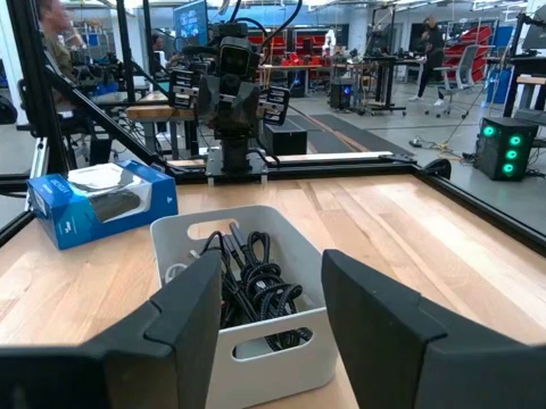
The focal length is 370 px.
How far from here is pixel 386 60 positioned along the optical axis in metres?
4.952

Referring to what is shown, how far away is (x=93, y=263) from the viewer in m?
0.455

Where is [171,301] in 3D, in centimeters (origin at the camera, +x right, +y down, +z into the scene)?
(-2.0, 1.9, 7.2)

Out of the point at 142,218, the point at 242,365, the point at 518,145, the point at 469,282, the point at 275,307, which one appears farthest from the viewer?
the point at 518,145

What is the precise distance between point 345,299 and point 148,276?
1.240 ft

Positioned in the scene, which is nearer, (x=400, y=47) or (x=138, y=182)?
(x=138, y=182)

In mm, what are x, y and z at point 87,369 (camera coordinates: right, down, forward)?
(-18, 16, 34)

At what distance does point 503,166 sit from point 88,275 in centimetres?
393.5

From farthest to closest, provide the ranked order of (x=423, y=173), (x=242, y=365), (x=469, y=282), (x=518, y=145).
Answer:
(x=518, y=145), (x=423, y=173), (x=469, y=282), (x=242, y=365)

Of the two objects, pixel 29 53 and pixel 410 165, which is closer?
pixel 29 53

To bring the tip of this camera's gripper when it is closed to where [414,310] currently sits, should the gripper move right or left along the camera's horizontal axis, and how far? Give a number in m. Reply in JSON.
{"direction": "right", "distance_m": 0.025}

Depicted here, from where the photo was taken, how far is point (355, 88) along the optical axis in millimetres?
5062

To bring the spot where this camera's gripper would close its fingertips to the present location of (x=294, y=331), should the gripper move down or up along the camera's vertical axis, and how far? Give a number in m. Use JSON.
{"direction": "down", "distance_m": 0.075}

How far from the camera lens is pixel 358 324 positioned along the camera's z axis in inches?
3.43

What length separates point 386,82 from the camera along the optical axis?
506.4 cm

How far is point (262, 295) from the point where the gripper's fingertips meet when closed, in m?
0.225

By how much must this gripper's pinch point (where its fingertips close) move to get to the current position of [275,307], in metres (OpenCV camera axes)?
(0.000, 0.071, 0.213)

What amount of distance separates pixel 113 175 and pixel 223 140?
22.5cm

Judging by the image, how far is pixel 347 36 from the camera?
5010 millimetres

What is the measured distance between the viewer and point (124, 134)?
2.392 ft

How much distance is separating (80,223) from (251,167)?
37.3cm

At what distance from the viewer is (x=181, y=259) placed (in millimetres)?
402

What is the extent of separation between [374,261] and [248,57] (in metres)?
0.352

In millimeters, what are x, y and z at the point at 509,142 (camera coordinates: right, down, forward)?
(2113, -557, 3478)

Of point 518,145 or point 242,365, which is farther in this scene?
point 518,145

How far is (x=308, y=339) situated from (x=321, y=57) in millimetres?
5222

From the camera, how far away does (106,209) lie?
51.8 centimetres
